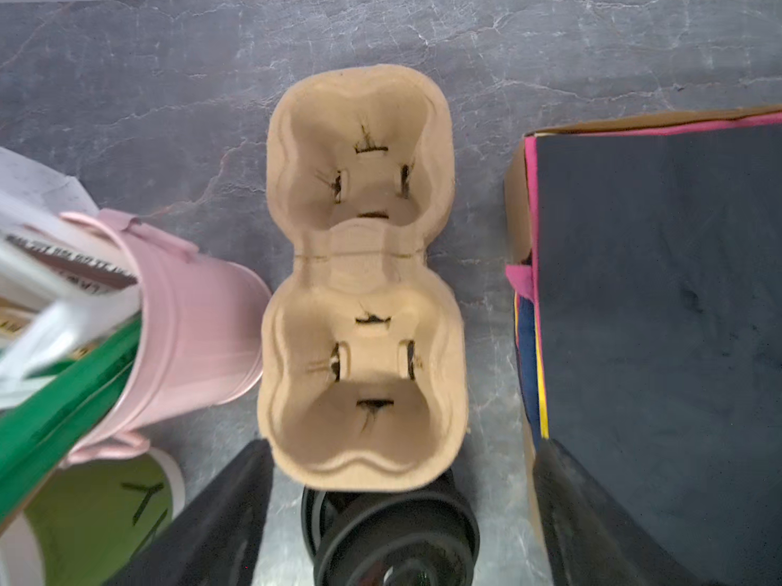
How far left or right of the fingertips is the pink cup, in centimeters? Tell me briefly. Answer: Best guess: 10.0 cm left.
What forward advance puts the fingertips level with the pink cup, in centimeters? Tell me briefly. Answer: 9.1 cm more.
